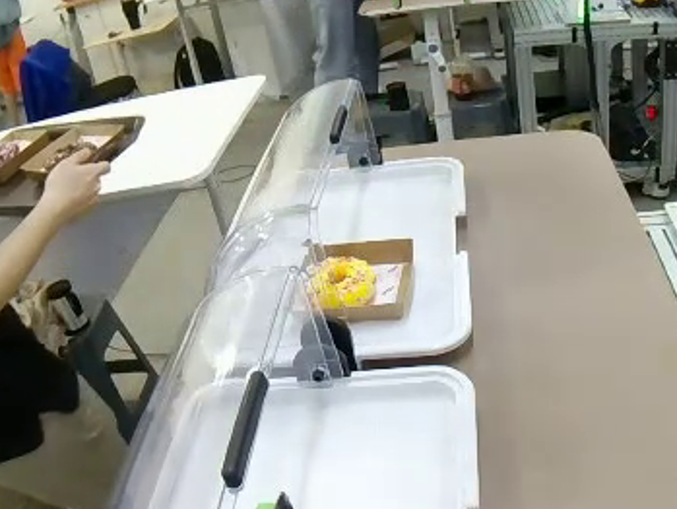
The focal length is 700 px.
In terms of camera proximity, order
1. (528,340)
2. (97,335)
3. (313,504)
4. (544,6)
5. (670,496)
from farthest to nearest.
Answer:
(544,6)
(97,335)
(528,340)
(313,504)
(670,496)

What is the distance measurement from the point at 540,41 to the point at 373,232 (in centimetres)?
183.1

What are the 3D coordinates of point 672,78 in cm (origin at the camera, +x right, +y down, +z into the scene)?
(123.4, -67.8, 237.9)

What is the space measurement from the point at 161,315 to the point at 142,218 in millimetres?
855

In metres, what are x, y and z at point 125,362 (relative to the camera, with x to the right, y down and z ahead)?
(-0.694, 0.338, 2.187)

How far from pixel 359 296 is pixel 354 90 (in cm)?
31.9

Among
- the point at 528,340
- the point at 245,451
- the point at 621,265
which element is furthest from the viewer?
the point at 621,265

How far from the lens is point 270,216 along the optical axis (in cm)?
77.1

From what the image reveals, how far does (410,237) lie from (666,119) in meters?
1.981

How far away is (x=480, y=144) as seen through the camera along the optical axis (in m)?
1.165

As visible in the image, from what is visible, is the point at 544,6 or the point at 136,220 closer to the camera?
the point at 544,6

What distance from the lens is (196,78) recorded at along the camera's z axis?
12.982 feet

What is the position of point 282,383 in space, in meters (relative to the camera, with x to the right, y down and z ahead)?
(-0.060, 0.134, 0.727)

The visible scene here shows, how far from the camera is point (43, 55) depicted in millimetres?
3552

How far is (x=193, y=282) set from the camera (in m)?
2.695

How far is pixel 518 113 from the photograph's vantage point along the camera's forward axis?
266.3 cm

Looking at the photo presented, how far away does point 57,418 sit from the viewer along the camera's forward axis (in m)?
0.920

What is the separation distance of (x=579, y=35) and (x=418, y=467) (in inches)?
87.73

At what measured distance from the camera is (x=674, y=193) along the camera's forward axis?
8.348 feet

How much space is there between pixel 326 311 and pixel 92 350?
129.8 cm

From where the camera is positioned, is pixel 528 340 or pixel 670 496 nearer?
pixel 670 496

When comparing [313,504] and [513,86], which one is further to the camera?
[513,86]

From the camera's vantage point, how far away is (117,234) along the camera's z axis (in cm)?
316.9
